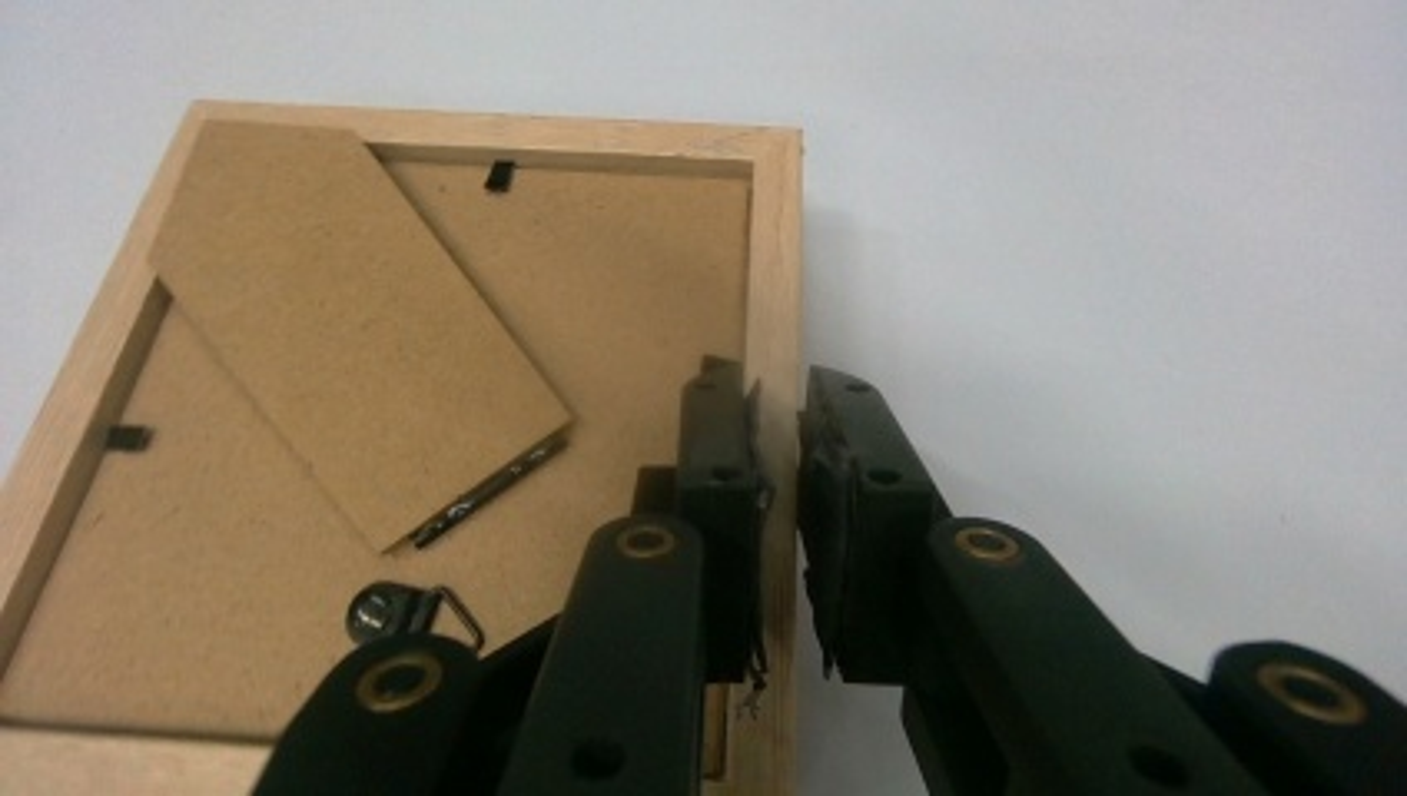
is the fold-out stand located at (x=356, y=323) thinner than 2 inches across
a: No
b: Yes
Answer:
b
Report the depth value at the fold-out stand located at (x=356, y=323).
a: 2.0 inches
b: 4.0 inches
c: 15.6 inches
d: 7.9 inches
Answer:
b
